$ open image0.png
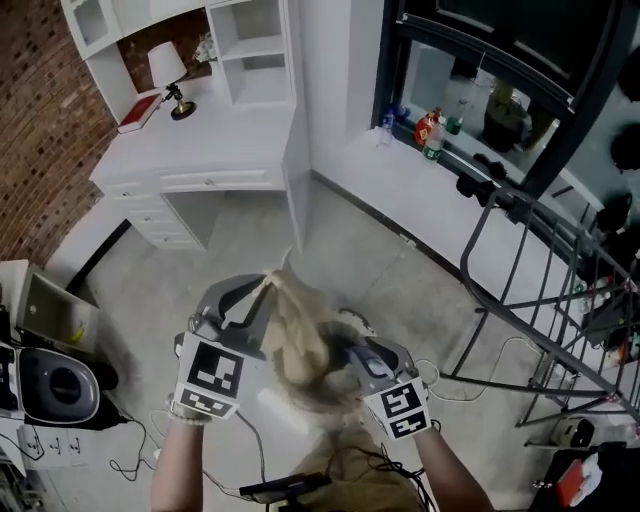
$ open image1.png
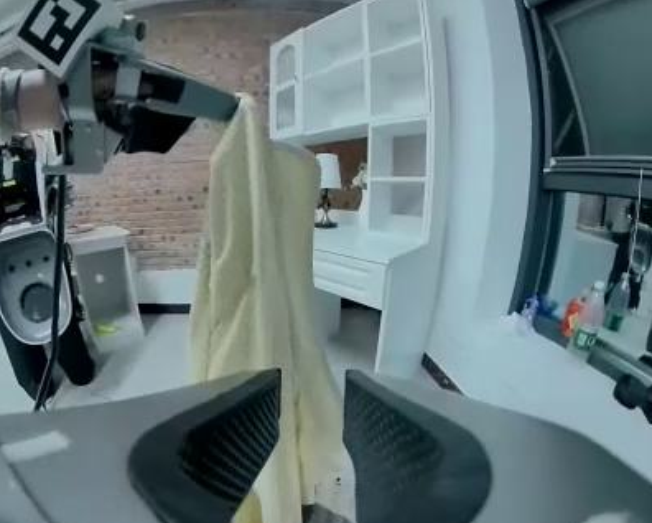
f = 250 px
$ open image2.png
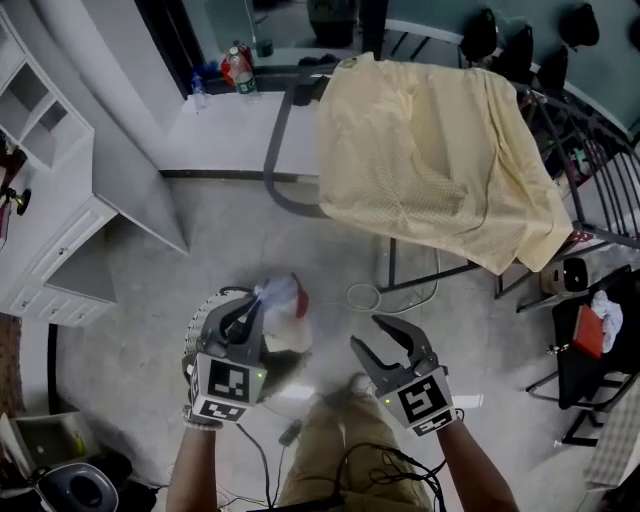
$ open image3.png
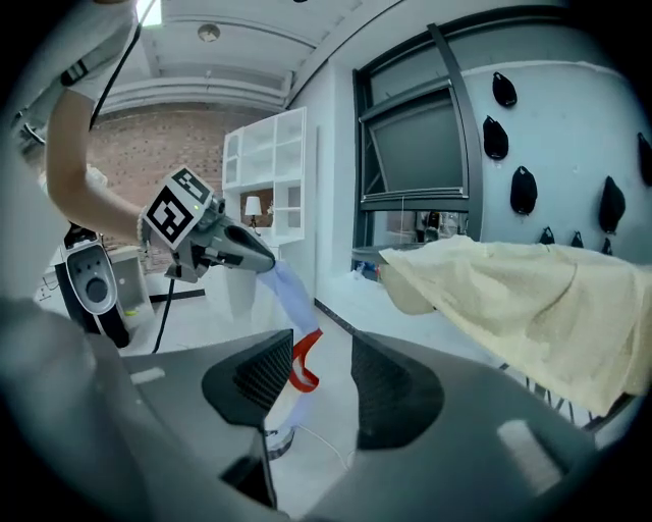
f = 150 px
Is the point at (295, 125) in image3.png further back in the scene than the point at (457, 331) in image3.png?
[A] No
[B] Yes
B
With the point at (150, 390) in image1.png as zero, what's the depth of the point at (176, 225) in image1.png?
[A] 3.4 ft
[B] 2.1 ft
B
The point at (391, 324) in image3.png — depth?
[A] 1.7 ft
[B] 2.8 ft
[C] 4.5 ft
B
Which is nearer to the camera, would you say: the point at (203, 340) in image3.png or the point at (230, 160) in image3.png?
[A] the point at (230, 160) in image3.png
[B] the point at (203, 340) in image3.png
B
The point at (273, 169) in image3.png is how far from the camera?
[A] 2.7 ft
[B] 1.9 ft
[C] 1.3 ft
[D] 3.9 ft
D
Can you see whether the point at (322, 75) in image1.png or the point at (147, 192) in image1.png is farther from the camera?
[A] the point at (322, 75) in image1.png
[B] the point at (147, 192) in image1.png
B
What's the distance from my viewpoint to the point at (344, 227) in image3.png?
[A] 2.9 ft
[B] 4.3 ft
B
